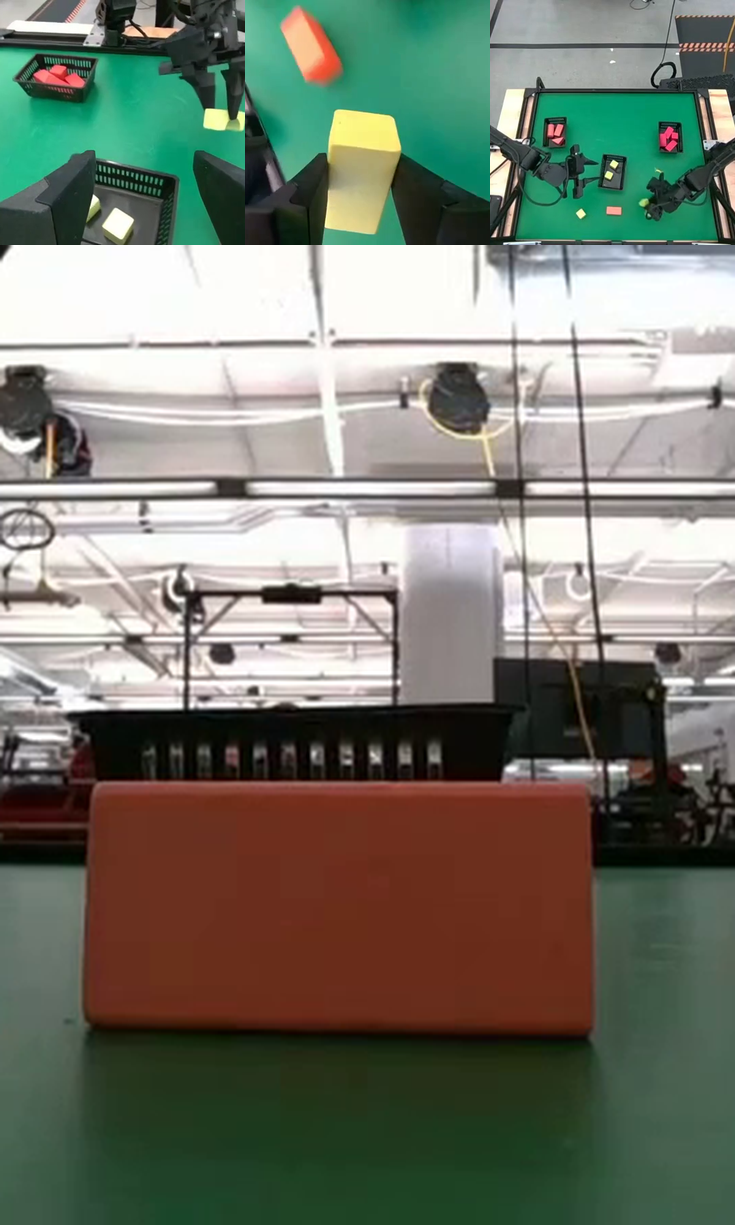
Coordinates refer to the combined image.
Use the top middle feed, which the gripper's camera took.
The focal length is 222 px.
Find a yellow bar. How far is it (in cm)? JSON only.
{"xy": [361, 167], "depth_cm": 9.5}
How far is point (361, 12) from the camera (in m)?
0.200
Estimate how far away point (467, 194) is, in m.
0.065
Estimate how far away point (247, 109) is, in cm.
28.8
